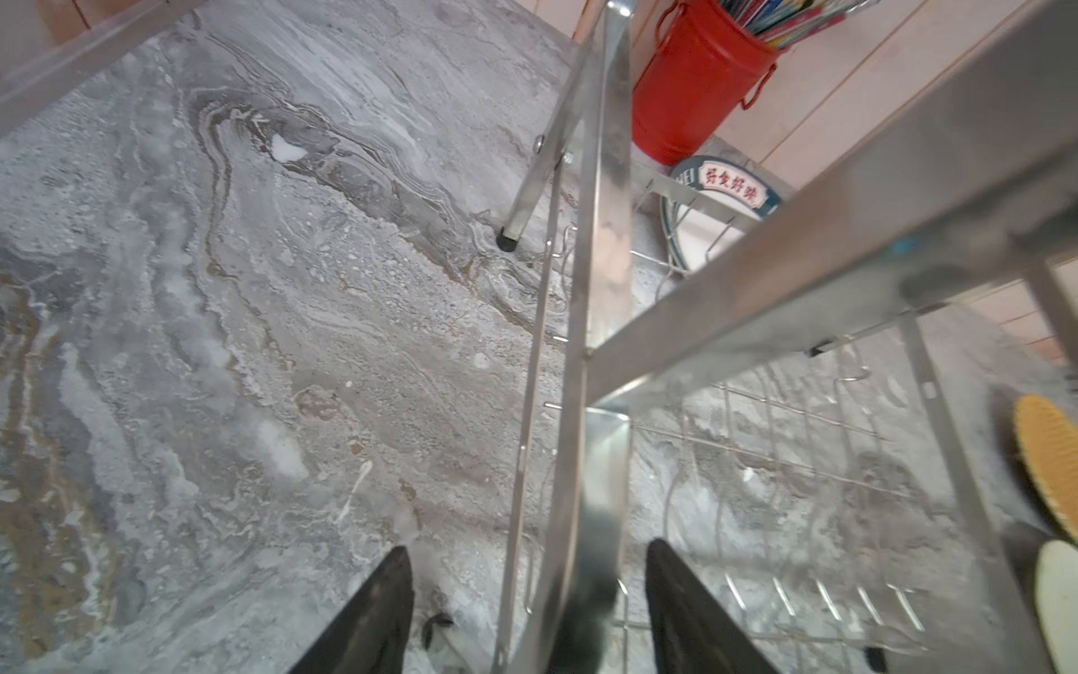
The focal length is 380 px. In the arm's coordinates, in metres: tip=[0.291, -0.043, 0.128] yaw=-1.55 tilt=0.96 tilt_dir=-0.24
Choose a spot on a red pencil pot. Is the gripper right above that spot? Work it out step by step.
Red pencil pot: pixel (705, 68)
Where the gripper would land: (524, 566)
Gap right in the image ≈ 0.172 m
Gap up in the image ≈ 0.335 m
Image right, in the arm's axes = (cos(yaw), sin(yaw)) = (cos(-1.55), sin(-1.55)) = (0.021, -1.000)
Image up, in the arm's axes = (-sin(yaw), cos(yaw)) = (1.000, 0.021)
Move = gap right × image right + gap up × image up = 0.172 × (0.021, -1.000) + 0.335 × (1.000, 0.021) = (0.339, -0.165) m
New position = tip + move = (0.291, -0.043) + (0.339, -0.165) = (0.630, -0.208) m
Length of the move = √(0.339² + (-0.165)²) = 0.377 m
Lined up (within 0.02 m)? 0.377 ≥ 0.02, so no
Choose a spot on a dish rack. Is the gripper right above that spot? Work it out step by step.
Dish rack: pixel (758, 436)
Where the gripper would land: (524, 566)
Gap right in the image ≈ 0.242 m
Gap up in the image ≈ 0.073 m
Image right, in the arm's axes = (cos(yaw), sin(yaw)) = (cos(-1.55), sin(-1.55)) = (0.021, -1.000)
Image up, in the arm's axes = (-sin(yaw), cos(yaw)) = (1.000, 0.021)
Move = gap right × image right + gap up × image up = 0.242 × (0.021, -1.000) + 0.073 × (1.000, 0.021) = (0.078, -0.240) m
New position = tip + move = (0.291, -0.043) + (0.078, -0.240) = (0.369, -0.283) m
Length of the move = √(0.078² + (-0.240)²) = 0.252 m
Lined up (within 0.02 m)? 0.252 ≥ 0.02, so no
